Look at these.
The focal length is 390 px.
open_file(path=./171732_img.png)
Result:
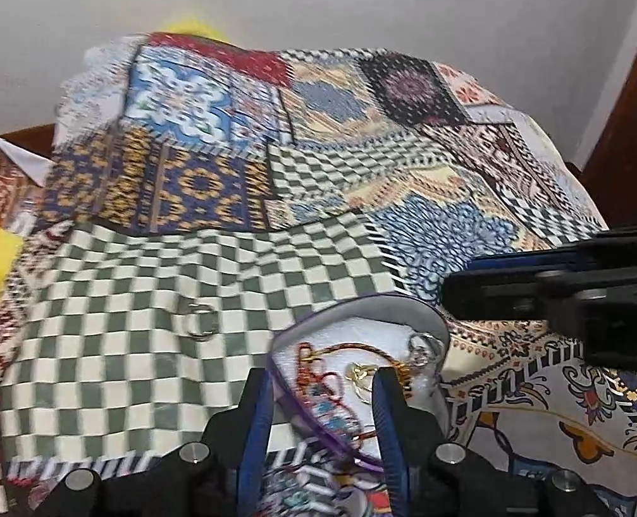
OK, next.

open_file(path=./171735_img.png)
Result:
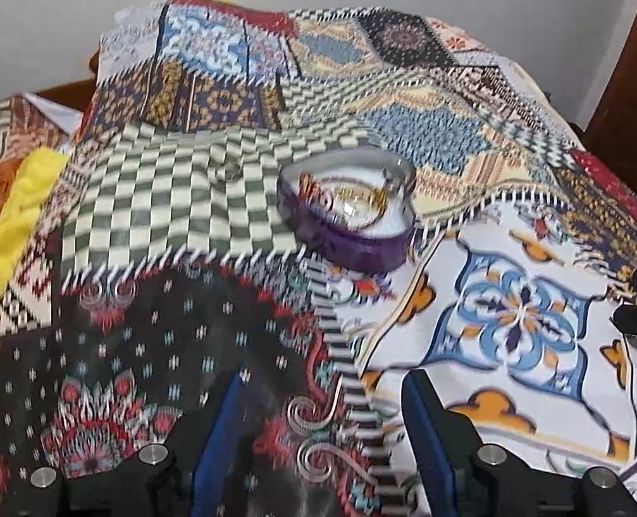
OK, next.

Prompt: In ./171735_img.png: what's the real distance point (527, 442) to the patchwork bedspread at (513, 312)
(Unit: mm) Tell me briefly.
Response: Around 78 mm, point to point.

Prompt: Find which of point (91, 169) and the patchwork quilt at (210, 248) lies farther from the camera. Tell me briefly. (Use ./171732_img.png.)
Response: Point (91, 169) is further away.

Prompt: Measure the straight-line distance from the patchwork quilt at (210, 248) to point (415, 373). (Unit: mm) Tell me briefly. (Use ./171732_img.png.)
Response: Somewhere around 171 mm.

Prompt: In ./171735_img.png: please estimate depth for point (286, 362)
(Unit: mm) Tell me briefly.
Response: Its depth is about 195 mm.

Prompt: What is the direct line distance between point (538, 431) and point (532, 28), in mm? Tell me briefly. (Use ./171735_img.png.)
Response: The distance is about 1928 mm.

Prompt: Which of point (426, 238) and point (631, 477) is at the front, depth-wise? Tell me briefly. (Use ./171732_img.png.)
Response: Point (631, 477), I think.

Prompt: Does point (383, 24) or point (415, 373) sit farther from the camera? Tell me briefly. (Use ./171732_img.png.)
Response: Point (383, 24).

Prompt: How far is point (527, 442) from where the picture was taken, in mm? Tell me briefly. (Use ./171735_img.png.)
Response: The depth is 127 mm.

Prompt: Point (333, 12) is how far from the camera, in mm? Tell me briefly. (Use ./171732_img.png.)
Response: Looks like 1129 mm.

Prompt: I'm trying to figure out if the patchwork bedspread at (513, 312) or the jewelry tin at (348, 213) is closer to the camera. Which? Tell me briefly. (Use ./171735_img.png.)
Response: The nearer one is the patchwork bedspread.

